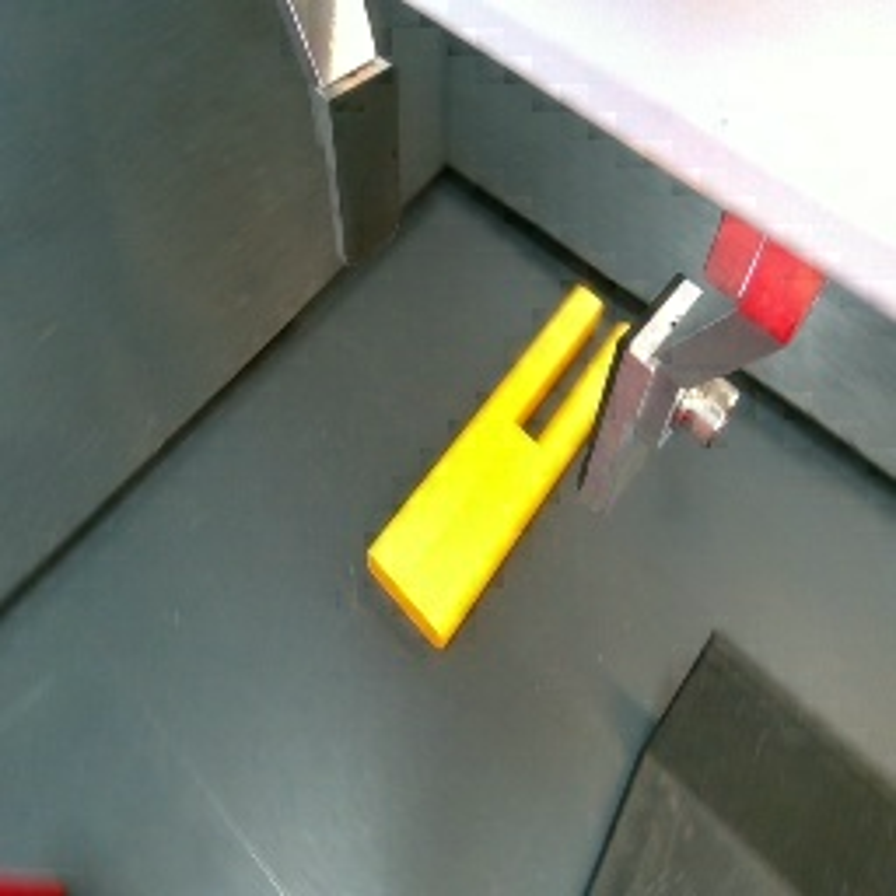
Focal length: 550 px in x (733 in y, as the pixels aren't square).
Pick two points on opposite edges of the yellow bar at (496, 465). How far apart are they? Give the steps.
Real size ≈ 15.0 cm
Edges: (404, 603), (600, 313)
Apparent size = sqrt((600 - 404)^2 + (603 - 313)^2) = 350 px
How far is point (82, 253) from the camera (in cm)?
21.0
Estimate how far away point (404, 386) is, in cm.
26.2
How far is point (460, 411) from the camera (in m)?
0.26
